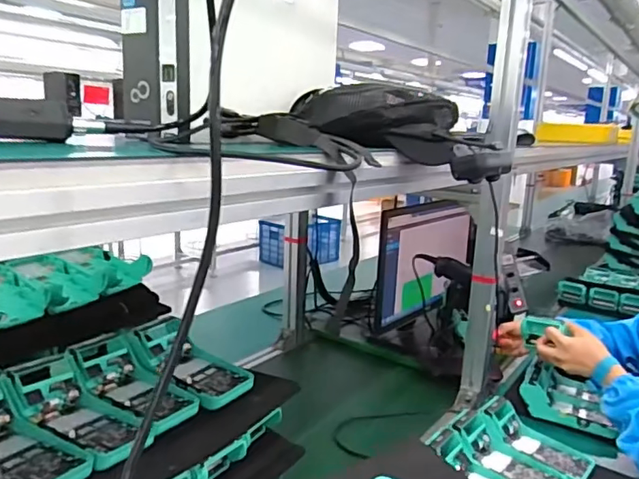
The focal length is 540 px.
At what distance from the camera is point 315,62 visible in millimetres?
830

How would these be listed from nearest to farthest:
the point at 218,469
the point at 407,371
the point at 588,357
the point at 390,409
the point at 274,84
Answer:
the point at 218,469
the point at 274,84
the point at 588,357
the point at 390,409
the point at 407,371

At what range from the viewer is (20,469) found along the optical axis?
0.492m

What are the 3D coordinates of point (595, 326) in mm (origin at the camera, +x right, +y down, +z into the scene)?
(611, 192, 1189)

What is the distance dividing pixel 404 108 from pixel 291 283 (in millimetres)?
638

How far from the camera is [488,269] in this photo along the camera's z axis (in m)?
0.972

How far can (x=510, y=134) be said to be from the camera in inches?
36.01

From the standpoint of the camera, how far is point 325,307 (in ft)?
4.776

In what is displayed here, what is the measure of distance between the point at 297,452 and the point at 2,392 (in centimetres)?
35.5

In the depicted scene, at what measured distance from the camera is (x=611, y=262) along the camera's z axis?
84.09 inches

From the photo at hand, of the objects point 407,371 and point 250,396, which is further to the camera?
point 407,371

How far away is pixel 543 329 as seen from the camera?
98.7 centimetres

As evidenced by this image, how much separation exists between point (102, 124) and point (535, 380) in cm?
87.6

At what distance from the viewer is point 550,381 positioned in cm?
105.5

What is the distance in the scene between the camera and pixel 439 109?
73.0 centimetres

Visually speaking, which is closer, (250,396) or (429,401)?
(250,396)

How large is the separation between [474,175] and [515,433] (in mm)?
493

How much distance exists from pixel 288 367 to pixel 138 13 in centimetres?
91.9

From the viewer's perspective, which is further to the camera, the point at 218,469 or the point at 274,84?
the point at 274,84

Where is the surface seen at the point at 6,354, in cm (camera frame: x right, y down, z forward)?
(-44.8, 16.5, 76.9)

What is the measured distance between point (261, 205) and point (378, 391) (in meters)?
0.711

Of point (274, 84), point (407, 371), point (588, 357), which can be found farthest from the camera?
point (407, 371)

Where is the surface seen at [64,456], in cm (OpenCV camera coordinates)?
(-24.4, 20.8, 51.4)
